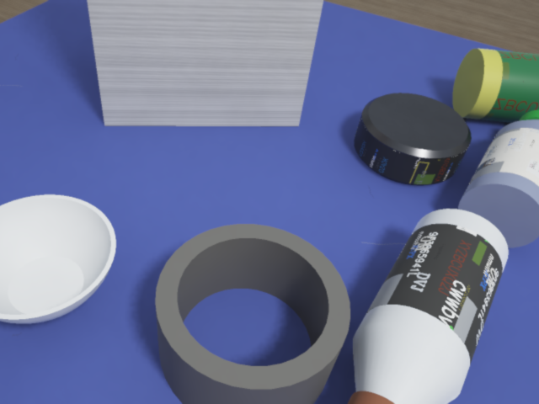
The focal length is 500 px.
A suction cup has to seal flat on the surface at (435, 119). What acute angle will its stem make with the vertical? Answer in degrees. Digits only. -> 0
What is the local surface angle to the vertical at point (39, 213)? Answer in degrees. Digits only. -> 27
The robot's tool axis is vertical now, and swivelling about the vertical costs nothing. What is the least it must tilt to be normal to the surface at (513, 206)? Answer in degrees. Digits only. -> 90
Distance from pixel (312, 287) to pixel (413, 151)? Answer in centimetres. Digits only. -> 15
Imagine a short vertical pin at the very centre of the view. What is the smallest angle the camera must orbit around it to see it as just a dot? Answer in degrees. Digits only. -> 46
